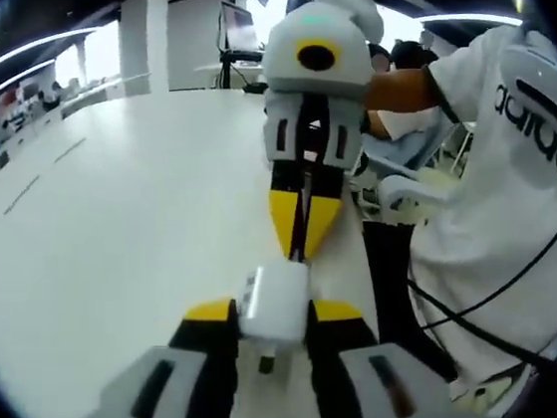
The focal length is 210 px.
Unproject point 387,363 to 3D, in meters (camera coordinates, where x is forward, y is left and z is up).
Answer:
(0.051, -0.038, -0.054)

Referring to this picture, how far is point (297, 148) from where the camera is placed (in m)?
0.152

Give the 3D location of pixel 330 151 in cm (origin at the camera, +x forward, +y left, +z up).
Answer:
(14.6, -3.8, 4.1)

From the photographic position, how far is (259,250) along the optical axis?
0.166 m

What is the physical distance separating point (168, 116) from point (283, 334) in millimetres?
498

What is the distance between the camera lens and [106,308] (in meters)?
0.104

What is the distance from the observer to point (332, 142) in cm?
14.6

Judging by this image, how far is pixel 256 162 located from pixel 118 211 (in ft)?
0.593

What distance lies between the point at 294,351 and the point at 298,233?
0.274ft

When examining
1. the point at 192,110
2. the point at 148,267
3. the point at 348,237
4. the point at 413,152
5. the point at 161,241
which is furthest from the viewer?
the point at 413,152

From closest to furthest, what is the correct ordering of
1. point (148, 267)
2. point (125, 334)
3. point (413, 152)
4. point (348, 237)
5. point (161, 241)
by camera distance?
point (125, 334)
point (148, 267)
point (161, 241)
point (348, 237)
point (413, 152)

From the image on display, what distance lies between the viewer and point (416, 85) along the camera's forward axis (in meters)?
0.257

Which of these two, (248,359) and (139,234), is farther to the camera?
(139,234)

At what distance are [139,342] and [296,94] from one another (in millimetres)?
216

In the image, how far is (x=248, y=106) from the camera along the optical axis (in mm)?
478

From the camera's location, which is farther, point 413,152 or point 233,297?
point 413,152

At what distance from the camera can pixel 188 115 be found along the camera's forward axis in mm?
410

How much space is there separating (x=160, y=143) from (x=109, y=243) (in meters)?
0.212

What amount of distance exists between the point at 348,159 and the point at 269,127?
0.210ft

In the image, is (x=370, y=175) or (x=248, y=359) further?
(x=370, y=175)

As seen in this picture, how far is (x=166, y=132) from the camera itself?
13.16 inches

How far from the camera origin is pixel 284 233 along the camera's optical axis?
0.147 metres

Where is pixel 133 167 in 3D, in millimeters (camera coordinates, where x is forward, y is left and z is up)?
(242, 206, 58)
